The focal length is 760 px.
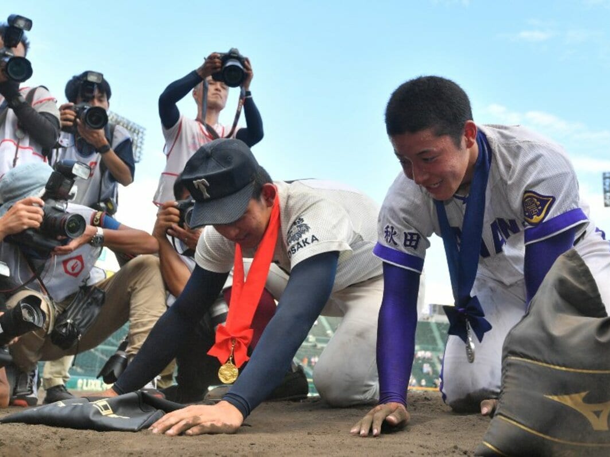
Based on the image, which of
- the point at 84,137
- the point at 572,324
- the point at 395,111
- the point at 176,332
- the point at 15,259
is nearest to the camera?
the point at 572,324

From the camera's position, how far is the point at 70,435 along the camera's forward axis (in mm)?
2600

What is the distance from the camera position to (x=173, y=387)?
4956mm

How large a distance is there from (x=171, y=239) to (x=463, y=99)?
91.8 inches

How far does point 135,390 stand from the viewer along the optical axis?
344 centimetres

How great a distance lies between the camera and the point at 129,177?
543 cm

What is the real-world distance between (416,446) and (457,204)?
120cm

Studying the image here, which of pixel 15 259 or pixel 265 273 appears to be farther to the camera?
pixel 15 259

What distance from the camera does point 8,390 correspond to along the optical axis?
4.02 meters

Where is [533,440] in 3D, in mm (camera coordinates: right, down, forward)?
(609, 566, 2031)

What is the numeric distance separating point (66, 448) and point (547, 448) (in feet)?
4.89

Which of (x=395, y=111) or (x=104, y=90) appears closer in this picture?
(x=395, y=111)

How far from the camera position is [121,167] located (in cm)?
536

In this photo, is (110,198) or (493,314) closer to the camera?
(493,314)

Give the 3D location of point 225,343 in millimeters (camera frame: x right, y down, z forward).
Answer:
(-344, 500, 3306)

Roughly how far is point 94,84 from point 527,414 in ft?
14.1

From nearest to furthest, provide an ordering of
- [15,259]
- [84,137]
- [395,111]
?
1. [395,111]
2. [15,259]
3. [84,137]

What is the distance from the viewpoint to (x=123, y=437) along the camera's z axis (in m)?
2.57

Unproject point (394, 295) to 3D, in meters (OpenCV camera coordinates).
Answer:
(0.38, 0.29, 3.22)

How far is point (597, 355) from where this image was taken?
201cm

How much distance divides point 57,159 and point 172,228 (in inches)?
56.0

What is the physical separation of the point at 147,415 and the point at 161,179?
2750 mm

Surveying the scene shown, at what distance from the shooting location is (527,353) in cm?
212
